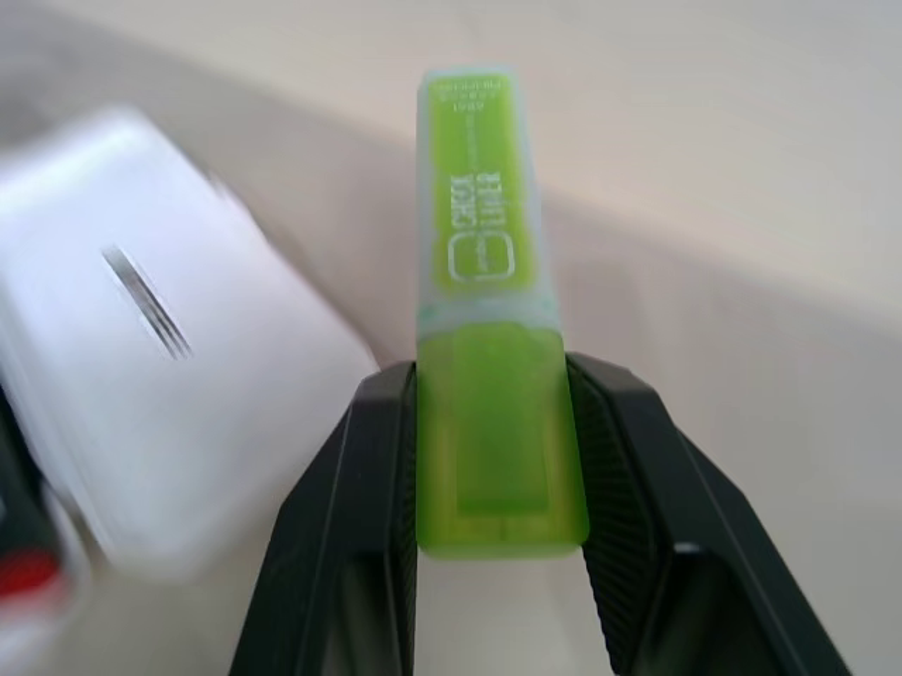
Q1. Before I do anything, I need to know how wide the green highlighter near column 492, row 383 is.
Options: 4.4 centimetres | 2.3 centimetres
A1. 2.3 centimetres

